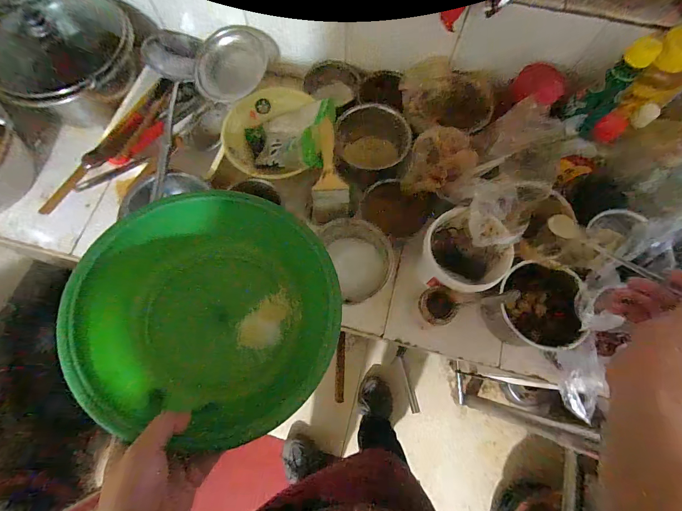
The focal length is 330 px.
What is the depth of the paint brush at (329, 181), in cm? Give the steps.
Edges: (328, 120), (325, 223)
Real size parallel to the image plane ≈ 18.3 cm
Size in the image = √((328 − 325)² + (223 − 120)²) = 103 px
Distance from the camera = focal length × real size ÷ size in the image = 330 × 18.3 ÷ 103 = 58.6 cm
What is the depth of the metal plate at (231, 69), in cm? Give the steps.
Edges: (196, 58), (275, 58)
Real size parallel to the image plane ≈ 16.2 cm
Size in the image = 275 − 196 = 79 px
Distance from the camera = focal length × real size ÷ size in the image = 330 × 16.2 ÷ 79 = 67.7 cm
